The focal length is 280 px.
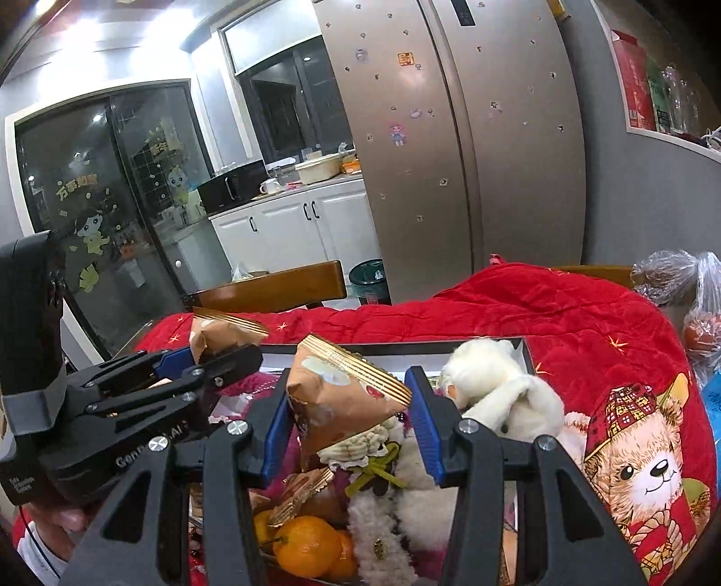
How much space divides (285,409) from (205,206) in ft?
7.093

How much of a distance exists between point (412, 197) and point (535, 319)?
2.732 ft

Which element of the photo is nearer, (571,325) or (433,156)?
(571,325)

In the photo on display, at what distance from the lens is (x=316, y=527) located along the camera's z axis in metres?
0.110

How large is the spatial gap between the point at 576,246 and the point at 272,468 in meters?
1.231

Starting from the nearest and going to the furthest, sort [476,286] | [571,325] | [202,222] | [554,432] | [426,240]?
[554,432]
[571,325]
[476,286]
[426,240]
[202,222]

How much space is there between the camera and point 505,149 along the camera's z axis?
0.753 metres

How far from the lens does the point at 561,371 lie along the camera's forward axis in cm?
20.3

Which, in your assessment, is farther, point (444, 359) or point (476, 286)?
point (476, 286)

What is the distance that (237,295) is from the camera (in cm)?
61.0

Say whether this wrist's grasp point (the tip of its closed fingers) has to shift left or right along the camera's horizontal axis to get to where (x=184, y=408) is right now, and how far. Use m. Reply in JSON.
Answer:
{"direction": "left", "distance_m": 0.067}

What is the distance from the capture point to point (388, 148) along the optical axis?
902mm

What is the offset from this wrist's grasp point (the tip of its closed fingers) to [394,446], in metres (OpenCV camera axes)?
(0.023, 0.049, 0.016)

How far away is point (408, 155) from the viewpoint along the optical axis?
35.22 inches

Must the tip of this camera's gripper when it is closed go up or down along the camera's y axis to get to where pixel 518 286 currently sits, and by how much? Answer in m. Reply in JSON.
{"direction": "up", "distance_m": 0.055}

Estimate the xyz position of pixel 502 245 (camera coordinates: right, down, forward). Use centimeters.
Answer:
(58.6, -21.8, 96.4)

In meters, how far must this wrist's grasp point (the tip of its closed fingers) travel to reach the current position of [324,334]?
0.227

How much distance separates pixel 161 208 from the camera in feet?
5.086

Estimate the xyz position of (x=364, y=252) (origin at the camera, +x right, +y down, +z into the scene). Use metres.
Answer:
(0.070, -0.298, 1.666)

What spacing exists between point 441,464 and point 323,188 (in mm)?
1597

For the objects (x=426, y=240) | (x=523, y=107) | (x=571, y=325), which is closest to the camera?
(x=571, y=325)

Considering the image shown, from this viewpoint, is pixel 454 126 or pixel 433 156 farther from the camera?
pixel 433 156

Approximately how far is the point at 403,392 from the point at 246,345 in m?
0.100

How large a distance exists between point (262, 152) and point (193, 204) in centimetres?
69.7

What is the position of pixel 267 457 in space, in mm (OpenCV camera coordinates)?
(-25, 45, 68)

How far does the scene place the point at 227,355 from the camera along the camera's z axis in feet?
0.476

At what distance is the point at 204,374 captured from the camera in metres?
0.121
